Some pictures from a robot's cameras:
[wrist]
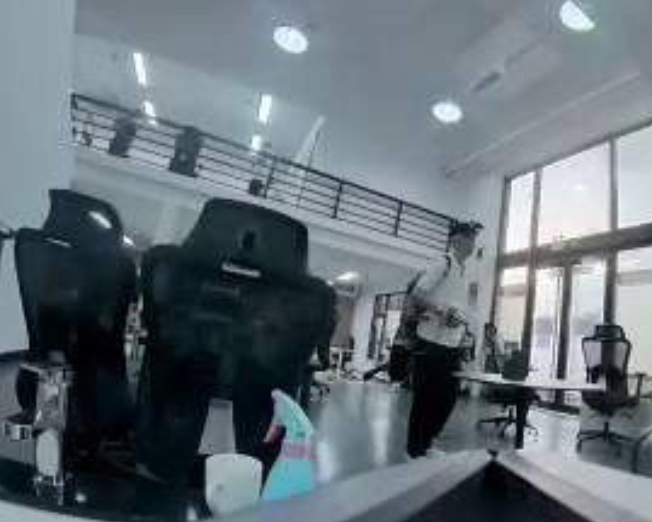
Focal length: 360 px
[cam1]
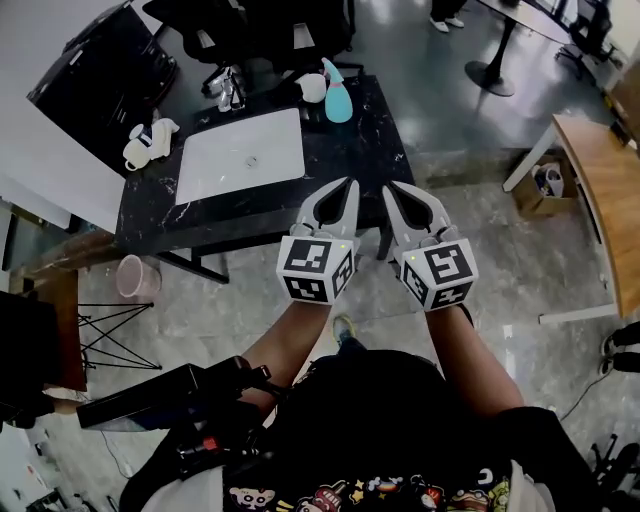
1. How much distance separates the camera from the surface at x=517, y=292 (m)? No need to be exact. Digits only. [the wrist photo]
5.4
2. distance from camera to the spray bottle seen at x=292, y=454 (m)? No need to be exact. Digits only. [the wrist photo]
0.4
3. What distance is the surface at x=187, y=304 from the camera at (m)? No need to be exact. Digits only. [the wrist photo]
1.0
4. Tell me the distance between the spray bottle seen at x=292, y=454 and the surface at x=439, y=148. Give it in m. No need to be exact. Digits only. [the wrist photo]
7.4
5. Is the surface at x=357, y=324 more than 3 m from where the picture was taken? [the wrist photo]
Yes.
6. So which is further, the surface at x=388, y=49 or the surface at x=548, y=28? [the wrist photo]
surface at x=388, y=49
